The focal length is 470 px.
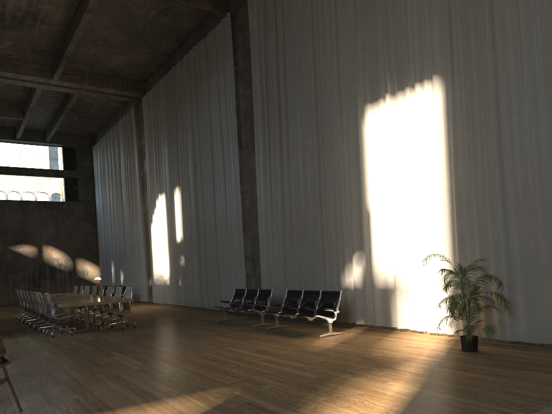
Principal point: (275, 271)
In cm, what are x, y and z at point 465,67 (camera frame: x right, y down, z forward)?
(301, -323, 753)

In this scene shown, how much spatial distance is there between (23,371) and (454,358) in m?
6.23

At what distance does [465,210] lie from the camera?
7635 millimetres

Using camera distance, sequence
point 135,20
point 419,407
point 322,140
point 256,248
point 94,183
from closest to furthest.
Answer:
point 419,407 → point 322,140 → point 256,248 → point 135,20 → point 94,183

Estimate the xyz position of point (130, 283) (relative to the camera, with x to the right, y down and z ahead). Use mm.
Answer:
(-6920, 580, 22483)

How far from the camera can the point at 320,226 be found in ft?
34.8

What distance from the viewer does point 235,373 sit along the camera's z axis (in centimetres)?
622

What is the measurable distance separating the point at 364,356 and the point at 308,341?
170 cm

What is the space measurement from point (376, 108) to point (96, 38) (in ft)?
37.9

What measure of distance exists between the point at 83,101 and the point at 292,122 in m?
14.5

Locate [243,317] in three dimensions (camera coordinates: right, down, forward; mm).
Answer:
(-887, 1277, 13096)

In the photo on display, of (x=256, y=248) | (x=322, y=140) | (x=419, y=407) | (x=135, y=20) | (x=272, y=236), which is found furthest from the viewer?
(x=135, y=20)

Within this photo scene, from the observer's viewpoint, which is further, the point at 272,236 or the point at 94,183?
the point at 94,183

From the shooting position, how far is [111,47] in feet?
54.9

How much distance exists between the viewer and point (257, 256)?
43.4ft

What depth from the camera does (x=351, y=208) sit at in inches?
383

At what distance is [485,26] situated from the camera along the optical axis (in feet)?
23.6

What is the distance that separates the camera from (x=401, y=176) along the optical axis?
8699mm

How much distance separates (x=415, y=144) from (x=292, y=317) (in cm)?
415

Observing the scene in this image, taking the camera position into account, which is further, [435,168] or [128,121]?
[128,121]

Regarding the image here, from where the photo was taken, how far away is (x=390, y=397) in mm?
4780

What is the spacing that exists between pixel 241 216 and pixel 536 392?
9.97 metres

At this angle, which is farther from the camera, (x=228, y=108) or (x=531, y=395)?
(x=228, y=108)
